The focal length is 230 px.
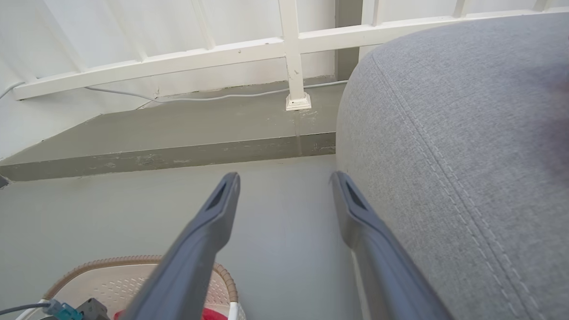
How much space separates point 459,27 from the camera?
0.807 ft

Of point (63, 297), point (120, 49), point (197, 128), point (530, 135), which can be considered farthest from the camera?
point (120, 49)

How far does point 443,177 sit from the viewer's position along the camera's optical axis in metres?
0.146

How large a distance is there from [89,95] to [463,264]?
1.047 metres

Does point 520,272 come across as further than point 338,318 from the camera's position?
No

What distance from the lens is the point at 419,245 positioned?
144 mm

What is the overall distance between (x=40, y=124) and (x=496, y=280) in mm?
1102

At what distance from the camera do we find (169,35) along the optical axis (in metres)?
0.764

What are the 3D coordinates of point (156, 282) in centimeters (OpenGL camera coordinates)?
(-3.4, -3.2, -5.9)

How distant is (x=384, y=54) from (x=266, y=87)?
559 mm

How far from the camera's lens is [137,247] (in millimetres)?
490

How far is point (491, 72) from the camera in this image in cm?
17.6

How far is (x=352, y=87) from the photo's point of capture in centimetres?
30.4

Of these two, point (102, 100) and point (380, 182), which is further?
point (102, 100)

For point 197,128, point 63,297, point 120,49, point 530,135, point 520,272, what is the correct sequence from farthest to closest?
point 120,49 → point 197,128 → point 63,297 → point 530,135 → point 520,272

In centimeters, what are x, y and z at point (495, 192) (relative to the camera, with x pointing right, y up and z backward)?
(11.3, -1.8, -12.3)

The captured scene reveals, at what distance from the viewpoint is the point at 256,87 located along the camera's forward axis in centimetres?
79.5

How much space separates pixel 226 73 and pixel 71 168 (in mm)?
586

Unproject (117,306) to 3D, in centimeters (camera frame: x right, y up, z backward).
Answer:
(-27.1, -23.7, -35.5)

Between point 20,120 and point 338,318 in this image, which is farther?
point 20,120

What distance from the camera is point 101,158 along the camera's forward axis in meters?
0.636

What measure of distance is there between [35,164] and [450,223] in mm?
1008

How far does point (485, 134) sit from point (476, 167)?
0.026 metres
